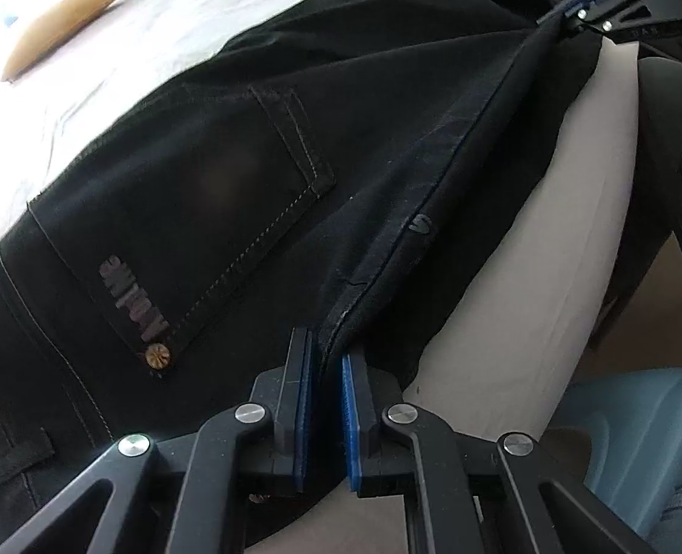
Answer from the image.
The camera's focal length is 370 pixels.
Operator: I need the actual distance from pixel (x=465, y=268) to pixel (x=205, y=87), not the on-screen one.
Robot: about 14.0 centimeters
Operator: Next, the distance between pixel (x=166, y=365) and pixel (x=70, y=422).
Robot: about 5.4 centimeters
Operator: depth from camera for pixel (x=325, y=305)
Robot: about 12.4 centimeters
